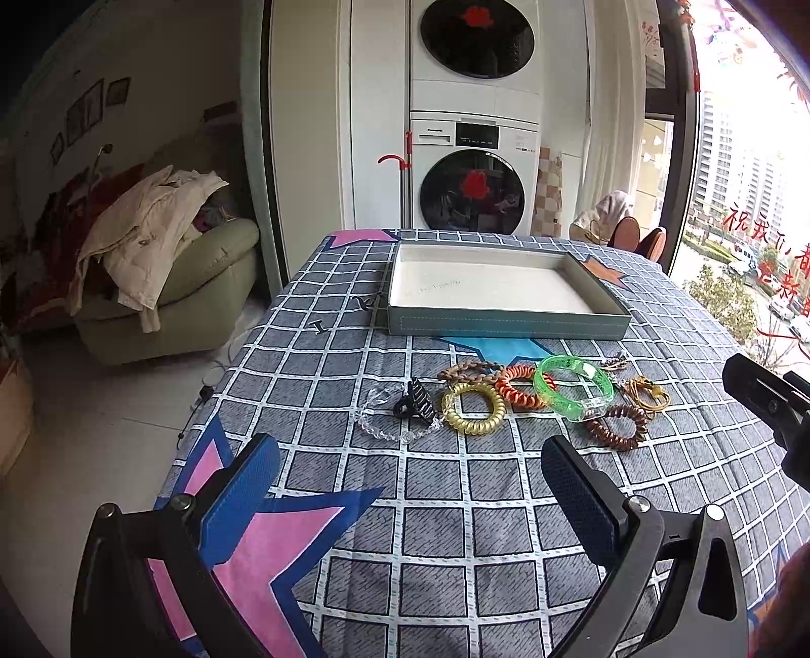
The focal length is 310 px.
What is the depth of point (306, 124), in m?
0.865
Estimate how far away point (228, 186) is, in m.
1.042
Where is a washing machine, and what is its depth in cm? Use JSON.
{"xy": [474, 167], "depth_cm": 121.4}
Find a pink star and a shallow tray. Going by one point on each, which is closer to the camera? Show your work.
Pink star: at (341, 238), depth ≈ 60.1 cm
Shallow tray: at (501, 291), depth ≈ 40.7 cm
Depths: 40.7 < 60.1
Answer: shallow tray
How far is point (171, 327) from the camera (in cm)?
89.5
